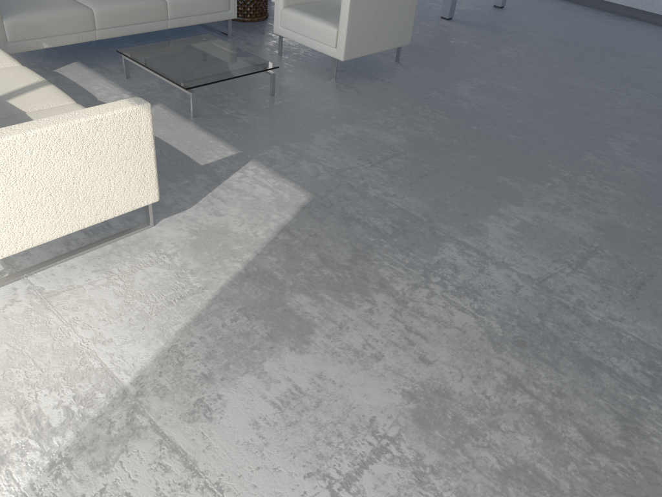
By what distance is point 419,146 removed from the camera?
345cm

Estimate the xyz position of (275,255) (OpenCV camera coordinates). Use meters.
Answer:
(-0.24, 0.03, 2.45)

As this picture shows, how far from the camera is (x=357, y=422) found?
181 centimetres

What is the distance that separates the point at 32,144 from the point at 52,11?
223cm

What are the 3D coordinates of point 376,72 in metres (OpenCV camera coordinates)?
(0.35, -1.37, 4.45)

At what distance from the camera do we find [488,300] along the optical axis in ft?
7.71

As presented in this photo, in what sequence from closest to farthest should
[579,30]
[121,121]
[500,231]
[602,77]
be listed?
[121,121]
[500,231]
[602,77]
[579,30]

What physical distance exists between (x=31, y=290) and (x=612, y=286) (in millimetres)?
2381

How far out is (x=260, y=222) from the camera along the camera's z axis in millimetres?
2641

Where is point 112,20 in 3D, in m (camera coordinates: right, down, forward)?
(-1.50, -1.56, 3.93)

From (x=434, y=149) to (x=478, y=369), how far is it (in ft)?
5.72

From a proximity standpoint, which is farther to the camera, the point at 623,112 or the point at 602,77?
the point at 602,77

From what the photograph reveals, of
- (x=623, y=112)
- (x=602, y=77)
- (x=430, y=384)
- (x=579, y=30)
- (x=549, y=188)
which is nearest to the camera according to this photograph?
(x=430, y=384)

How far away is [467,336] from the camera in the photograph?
7.11ft

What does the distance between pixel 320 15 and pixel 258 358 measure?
3020 millimetres

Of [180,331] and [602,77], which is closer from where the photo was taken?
[180,331]

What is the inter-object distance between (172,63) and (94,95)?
1.72ft

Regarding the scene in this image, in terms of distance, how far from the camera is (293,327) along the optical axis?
6.94 feet

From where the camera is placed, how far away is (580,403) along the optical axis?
6.43ft

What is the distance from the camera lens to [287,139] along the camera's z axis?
3.35m

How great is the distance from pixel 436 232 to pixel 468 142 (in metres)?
1.09

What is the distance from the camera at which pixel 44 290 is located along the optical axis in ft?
7.02

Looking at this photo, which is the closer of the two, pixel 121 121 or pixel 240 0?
pixel 121 121
